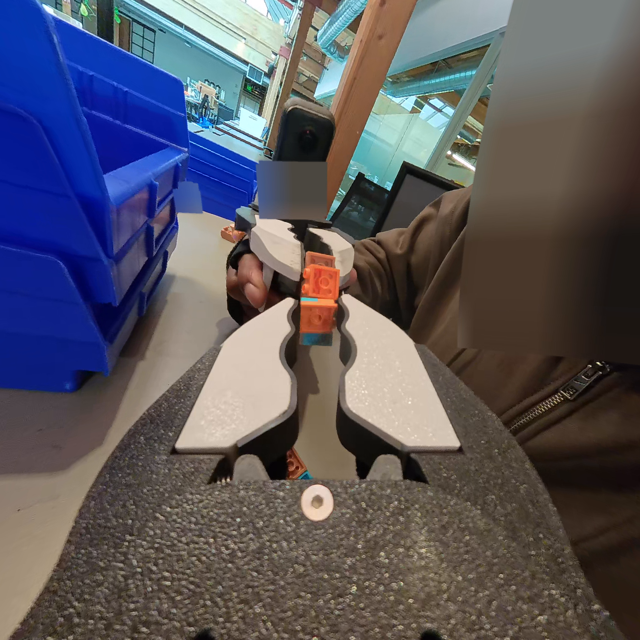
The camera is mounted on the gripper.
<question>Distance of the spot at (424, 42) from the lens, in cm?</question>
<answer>approximately 327.2 centimetres</answer>
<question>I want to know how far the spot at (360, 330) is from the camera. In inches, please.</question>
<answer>approximately 4.0 inches</answer>
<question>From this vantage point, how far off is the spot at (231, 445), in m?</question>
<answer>approximately 0.063 metres</answer>
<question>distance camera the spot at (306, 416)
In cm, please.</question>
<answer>approximately 22.6 centimetres</answer>
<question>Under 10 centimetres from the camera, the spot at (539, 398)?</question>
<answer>nope</answer>
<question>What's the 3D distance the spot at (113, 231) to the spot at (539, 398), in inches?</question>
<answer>approximately 12.1 inches</answer>
